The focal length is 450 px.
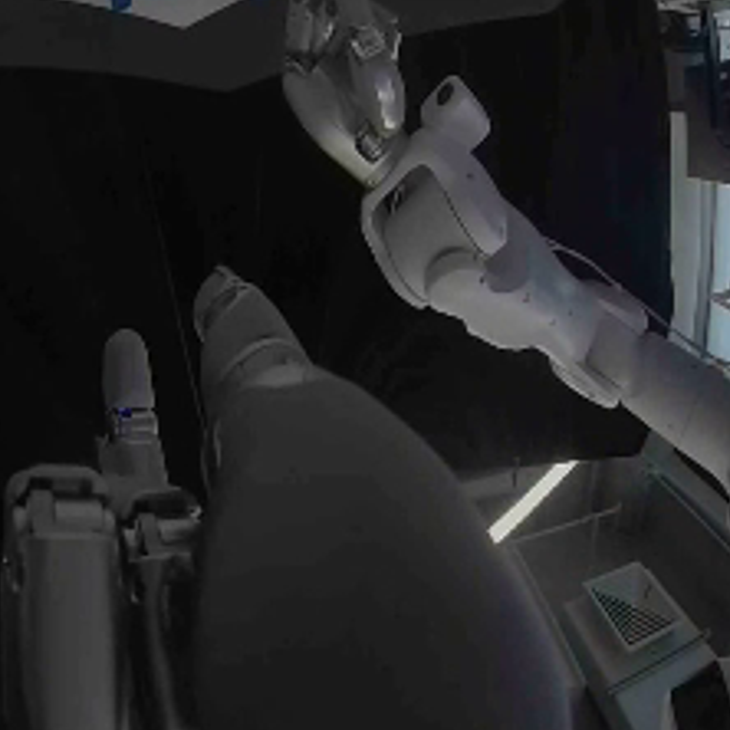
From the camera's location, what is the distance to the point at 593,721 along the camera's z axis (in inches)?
82.84

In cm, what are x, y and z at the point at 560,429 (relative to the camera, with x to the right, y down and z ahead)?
(71.3, 16.6, 156.0)

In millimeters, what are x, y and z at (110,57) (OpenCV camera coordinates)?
(-262, -291, 398)

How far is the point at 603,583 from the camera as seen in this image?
2645 mm

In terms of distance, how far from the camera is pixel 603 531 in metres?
3.041

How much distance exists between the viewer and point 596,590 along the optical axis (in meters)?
2.608

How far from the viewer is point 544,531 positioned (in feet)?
9.590

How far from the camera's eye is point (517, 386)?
1450 mm

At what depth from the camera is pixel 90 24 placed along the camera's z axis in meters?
0.307

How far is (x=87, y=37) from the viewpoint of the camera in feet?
1.072

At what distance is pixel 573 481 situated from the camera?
115.41 inches
